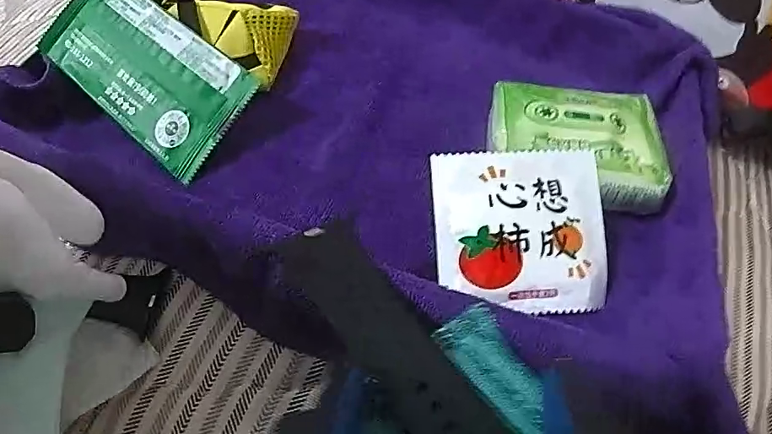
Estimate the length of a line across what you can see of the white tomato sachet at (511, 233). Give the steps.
Physical size ≈ 6.4 cm
Opposite edges: (435, 237), (604, 229)
Apparent size = √((604 - 435)² + (237 - 229)²) = 169 px
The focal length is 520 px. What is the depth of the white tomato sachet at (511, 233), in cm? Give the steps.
Distance = focal length × physical size / apparent size = 520 × 6.4 / 169 = 19.7 cm
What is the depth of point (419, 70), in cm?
26.0
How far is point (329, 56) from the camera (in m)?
0.26
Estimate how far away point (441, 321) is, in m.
0.14
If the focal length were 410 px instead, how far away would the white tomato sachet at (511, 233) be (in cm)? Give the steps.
Distance = focal length × physical size / apparent size = 410 × 6.4 / 169 = 15.5 cm
